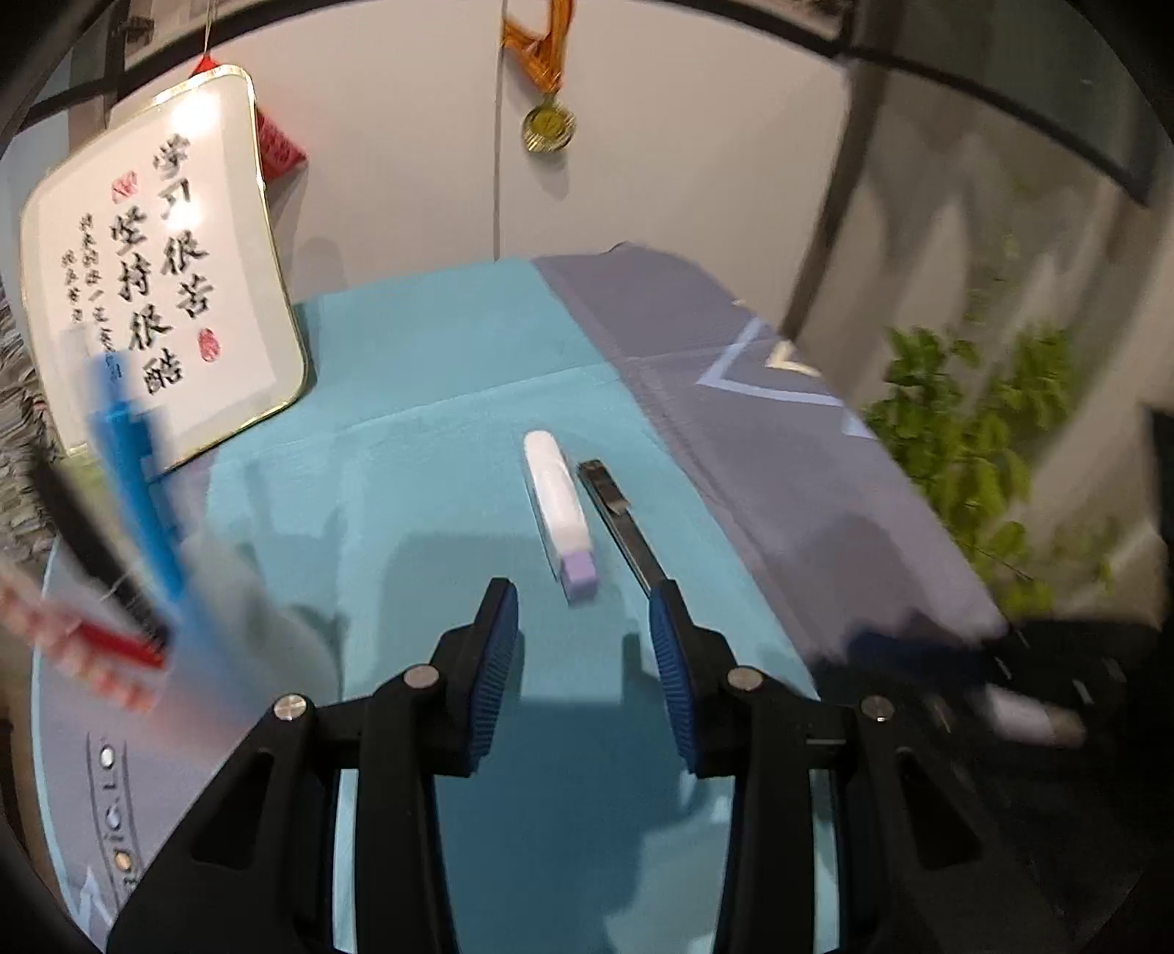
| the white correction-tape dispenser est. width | 1.9 cm |
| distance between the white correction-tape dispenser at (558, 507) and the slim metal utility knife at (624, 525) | 3.5 cm |
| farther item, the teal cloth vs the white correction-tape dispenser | the teal cloth |
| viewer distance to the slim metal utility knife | 19.7 cm |
